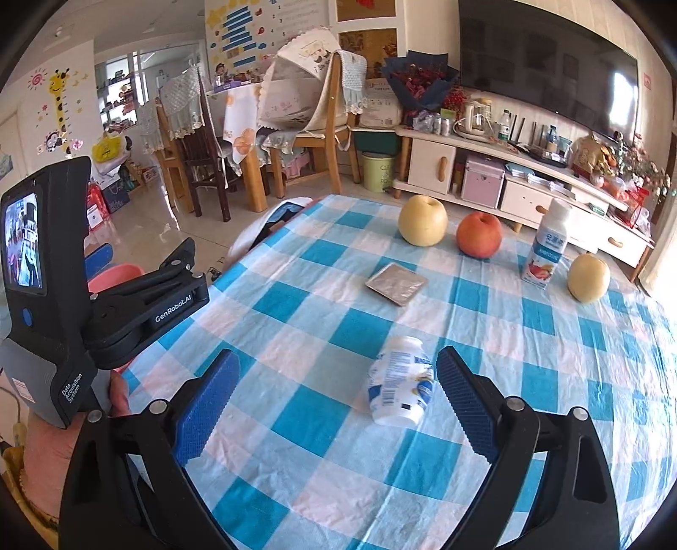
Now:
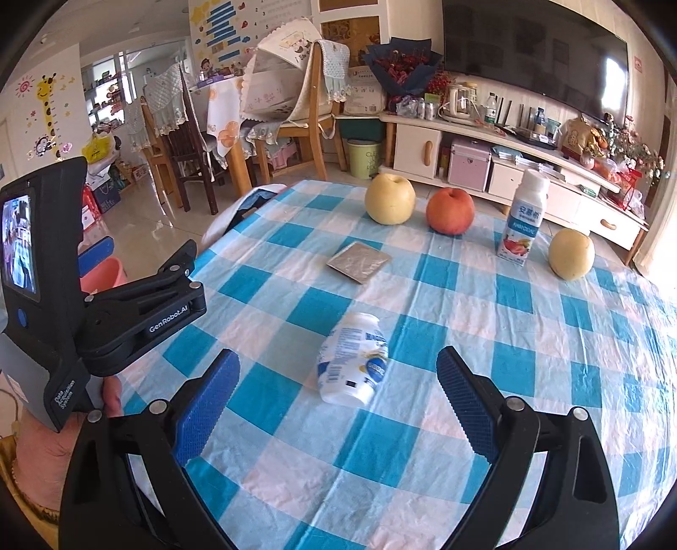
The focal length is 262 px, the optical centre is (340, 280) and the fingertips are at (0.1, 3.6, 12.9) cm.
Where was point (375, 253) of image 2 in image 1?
[412, 275]
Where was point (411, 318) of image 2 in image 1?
[450, 341]
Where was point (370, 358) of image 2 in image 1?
[420, 381]
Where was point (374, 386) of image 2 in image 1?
[424, 408]
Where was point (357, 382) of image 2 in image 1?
[411, 405]
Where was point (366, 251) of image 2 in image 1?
[403, 273]
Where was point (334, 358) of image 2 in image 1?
[385, 381]
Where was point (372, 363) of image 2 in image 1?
[422, 385]
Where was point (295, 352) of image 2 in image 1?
[341, 374]
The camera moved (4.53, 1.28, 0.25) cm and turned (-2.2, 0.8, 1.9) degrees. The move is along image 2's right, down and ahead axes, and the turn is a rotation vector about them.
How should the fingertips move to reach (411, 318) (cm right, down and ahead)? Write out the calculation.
Same point in image 1: (450, 341)
Lens distortion: too large to triangulate
Depth by eye ≈ 27.4 cm
Right of the camera ≈ 7.8 cm
Down from the camera ≈ 4.2 cm
From the fingertips = (right, down, depth) − fingertips = (7.8, 4.2, 27.4) − (0.1, 3.6, 12.9) = (7.7, 0.6, 14.5) cm
Between the fingers? no
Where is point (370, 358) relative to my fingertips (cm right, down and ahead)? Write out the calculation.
Same point in image 1: (420, 381)
Lens distortion: too large to triangulate
Depth by eye ≈ 21.3 cm
Right of the camera ≈ 2.6 cm
Down from the camera ≈ 6.6 cm
From the fingertips = (right, down, depth) − fingertips = (2.6, 6.6, 21.3) − (0.1, 3.6, 12.9) = (2.5, 3.0, 8.4) cm
Between the fingers? no
